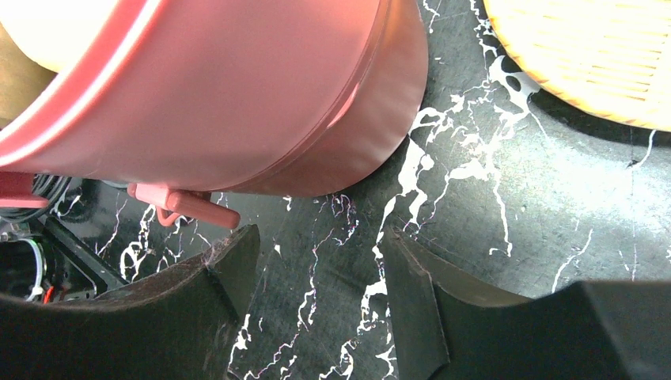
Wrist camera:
The TCP must translate sideways to align with the woven plate at [588, 45], by 121 millimetres to the right.
